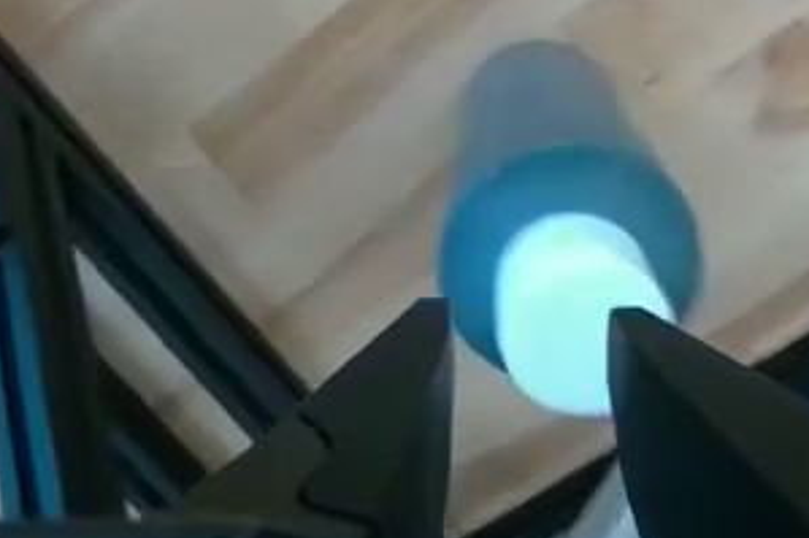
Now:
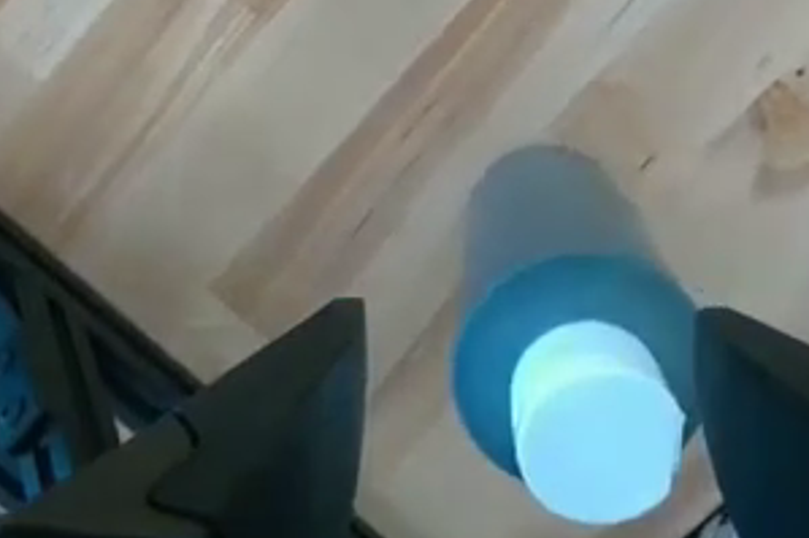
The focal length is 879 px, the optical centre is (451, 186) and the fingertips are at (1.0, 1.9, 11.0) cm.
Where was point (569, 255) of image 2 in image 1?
[571, 148]
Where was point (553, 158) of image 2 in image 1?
[560, 56]
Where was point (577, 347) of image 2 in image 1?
[571, 240]
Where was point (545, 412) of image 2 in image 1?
[534, 301]
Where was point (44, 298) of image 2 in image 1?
[16, 113]
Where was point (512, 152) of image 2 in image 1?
[521, 43]
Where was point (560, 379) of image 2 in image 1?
[551, 270]
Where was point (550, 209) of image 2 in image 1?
[551, 106]
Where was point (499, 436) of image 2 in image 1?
[479, 316]
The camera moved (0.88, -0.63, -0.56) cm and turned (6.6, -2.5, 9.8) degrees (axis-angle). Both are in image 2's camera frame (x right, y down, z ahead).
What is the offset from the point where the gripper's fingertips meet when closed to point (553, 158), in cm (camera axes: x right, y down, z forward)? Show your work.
In image 1: (560, 56)
Lens distortion: small
Without the rotation = (560, 56) rotated by (-6.6, 2.5, -9.8) degrees = (583, 137)
Disparity in x = 583 - 553 = 30 px
Pixels from centre = 583 - 451 = 132 px
Depth = (focal length × move right - pixels from centre × move ahead) / disparity = (879 × 0.88 - 132 × (-0.56)) / 30 = (773.52 - (-73.92)) / 30 = 847.44 / 30 = 28.2 cm
Right of the camera = (x - centre x) × depth / focal length = (553 - 451) × 28.2 / 879 = 3.3 cm
Down from the camera = (y - centre y) × depth / focal length = (158 - 186) × 28.2 / 879 = -0.9 cm
Offset = (right, down, depth) - fingertips = (3.3, -0.9, 28.2) - (1.0, 1.9, 11.0) = (2.3, -2.8, 17.2) cm
Would the fingertips close on that exact spot? no
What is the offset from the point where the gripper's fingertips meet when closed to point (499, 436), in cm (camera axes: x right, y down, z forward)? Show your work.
In image 1: (479, 316)
Lens distortion: small
Without the rotation = (479, 316) rotated by (-6.6, 2.5, -9.8) degrees = (550, 412)
Disparity in x = 550 - 499 = 51 px
Pixels from centre = 550 - 451 = 99 px
Depth = (focal length × move right - pixels from centre × move ahead) / disparity = (879 × 0.88 - 99 × (-0.56)) / 51 = (773.52 - (-55.44)) / 51 = 828.96 / 51 = 16.3 cm
Right of the camera = (x - centre x) × depth / focal length = (499 - 451) × 16.3 / 879 = 0.9 cm
Down from the camera = (y - centre y) × depth / focal length = (436 - 186) × 16.3 / 879 = 4.6 cm
Offset = (right, down, depth) - fingertips = (0.9, 4.6, 16.3) - (1.0, 1.9, 11.0) = (-0.1, 2.7, 5.3) cm
Would the fingertips close on that exact spot? no
